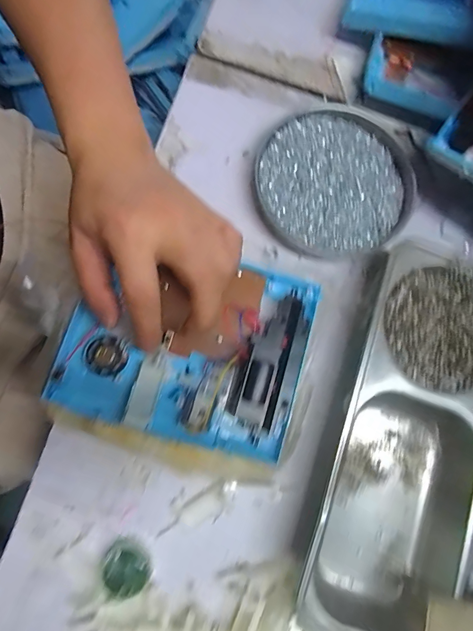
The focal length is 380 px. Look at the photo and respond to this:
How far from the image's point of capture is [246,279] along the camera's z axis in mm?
281

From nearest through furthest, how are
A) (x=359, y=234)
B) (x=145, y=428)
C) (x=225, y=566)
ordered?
(x=145, y=428)
(x=225, y=566)
(x=359, y=234)

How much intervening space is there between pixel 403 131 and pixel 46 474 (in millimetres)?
420

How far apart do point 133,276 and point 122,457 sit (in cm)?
14.4

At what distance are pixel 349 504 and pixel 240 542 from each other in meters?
0.087

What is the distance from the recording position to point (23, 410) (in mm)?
337

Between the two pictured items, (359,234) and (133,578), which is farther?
(359,234)

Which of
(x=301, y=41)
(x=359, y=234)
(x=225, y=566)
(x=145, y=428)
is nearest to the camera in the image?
(x=145, y=428)

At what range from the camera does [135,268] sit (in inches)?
8.63

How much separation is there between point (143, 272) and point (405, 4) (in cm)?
32.7

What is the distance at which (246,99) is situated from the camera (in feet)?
1.165

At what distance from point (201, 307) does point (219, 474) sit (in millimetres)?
116

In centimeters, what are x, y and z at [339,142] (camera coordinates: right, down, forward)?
(9.3, -15.5, 34.0)

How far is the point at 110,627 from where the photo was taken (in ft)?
0.842

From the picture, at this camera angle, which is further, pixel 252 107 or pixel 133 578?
pixel 252 107

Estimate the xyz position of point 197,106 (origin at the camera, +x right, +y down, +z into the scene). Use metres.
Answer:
(-0.035, -0.191, 0.347)

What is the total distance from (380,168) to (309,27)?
0.165 meters

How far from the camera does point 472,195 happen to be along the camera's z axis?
0.347m

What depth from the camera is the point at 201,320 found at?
22.6 centimetres

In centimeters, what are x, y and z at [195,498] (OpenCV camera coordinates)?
(-3.1, 13.7, 28.5)

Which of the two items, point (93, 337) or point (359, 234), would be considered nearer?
point (93, 337)

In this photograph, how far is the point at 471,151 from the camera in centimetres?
30.2

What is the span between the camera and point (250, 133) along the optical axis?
0.349 m
